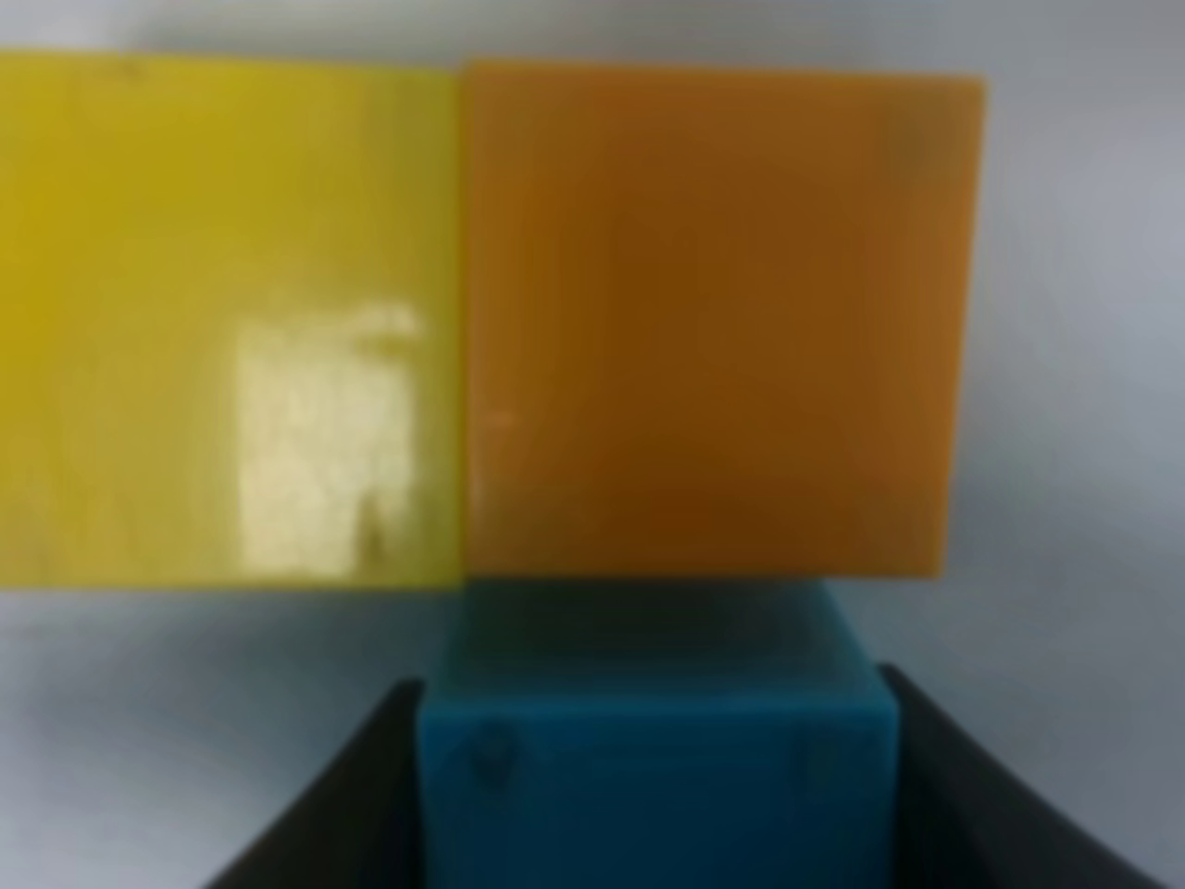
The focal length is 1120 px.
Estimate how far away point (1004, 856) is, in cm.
9.1
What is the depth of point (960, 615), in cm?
13.2
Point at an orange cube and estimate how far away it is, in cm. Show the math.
Position in the image: (723, 258)
Endpoints: (723, 73), (723, 575)
Apparent span = 575 - 73 = 502 px
Physical span ≈ 4.0 cm
Depth = focal length * physical span / apparent span = 1120 * 4.0 / 502 = 8.9 cm
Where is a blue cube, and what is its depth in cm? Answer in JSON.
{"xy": [626, 736], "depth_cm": 9.9}
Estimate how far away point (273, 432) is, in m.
0.093
